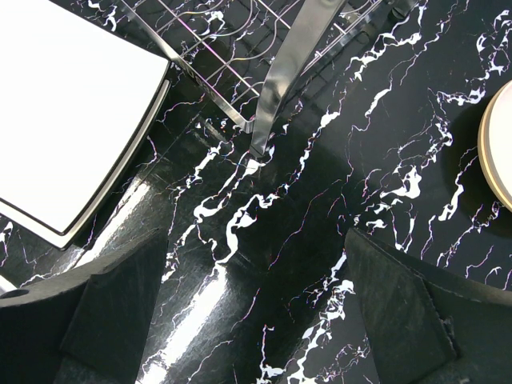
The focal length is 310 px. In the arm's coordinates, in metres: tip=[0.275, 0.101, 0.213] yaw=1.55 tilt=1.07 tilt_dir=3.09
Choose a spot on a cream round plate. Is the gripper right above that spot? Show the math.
Cream round plate: pixel (494, 135)
Spot straight below the gripper: (247, 249)
Error right in the image ≈ 0.276 m
Error up in the image ≈ 0.122 m
Image right, in the arm's axes = (cos(yaw), sin(yaw)) = (cos(1.55), sin(1.55)) = (0.021, 1.000)
Image up, in the arm's axes = (-sin(yaw), cos(yaw)) = (-1.000, 0.021)
Move = error right × image right + error up × image up = 0.276 × (0.021, 1.000) + 0.122 × (-1.000, 0.021) = (-0.116, 0.279) m
Goal = tip + move = (0.275, 0.101) + (-0.116, 0.279) = (0.159, 0.380) m
Distance to move = √((-0.116)² + 0.279²) = 0.302 m
Lined up (within 0.02 m)? 0.302 ≥ 0.02, so no
